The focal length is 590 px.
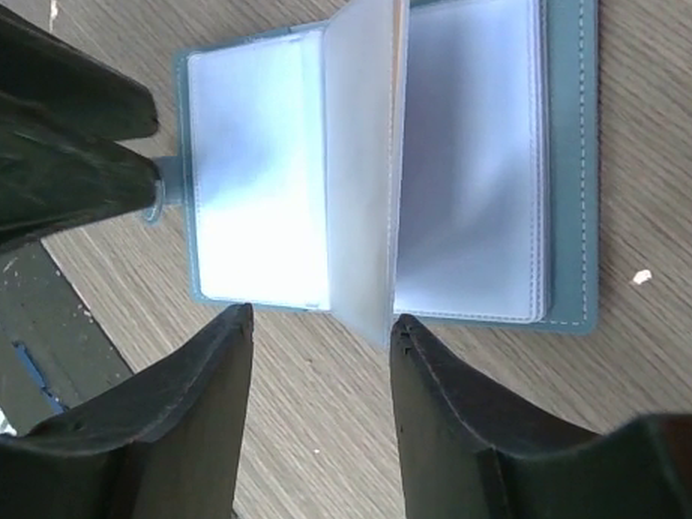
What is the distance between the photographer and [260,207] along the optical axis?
21.8cm

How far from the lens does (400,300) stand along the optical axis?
0.642 ft

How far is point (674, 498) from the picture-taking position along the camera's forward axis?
0.03 m

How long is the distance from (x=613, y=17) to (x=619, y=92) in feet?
0.07

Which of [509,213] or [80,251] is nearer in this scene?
[509,213]

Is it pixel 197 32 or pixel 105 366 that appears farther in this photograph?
pixel 105 366

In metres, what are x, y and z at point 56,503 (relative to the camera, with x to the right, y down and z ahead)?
(-0.025, 0.021, 0.050)

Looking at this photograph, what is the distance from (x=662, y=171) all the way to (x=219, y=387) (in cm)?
13.2

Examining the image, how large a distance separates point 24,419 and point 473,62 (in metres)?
0.30

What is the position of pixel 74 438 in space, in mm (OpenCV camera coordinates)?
(-31, 20, 66)

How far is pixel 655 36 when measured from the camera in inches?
6.21

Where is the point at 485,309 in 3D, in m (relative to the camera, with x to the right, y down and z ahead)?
(0.043, 0.015, 0.182)

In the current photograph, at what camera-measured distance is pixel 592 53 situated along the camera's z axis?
16.4 cm

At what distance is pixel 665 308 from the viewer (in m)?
0.17

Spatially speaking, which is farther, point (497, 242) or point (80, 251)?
point (80, 251)

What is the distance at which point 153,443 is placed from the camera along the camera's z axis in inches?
2.63

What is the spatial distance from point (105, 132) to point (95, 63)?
23mm

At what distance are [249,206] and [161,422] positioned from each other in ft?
0.49

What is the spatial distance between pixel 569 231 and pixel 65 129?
14.0 centimetres

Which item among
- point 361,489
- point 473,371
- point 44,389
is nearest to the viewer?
point 473,371

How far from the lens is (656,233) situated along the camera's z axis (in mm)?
164

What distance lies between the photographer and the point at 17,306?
1.035 ft

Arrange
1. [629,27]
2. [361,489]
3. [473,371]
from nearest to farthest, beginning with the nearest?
[473,371], [629,27], [361,489]
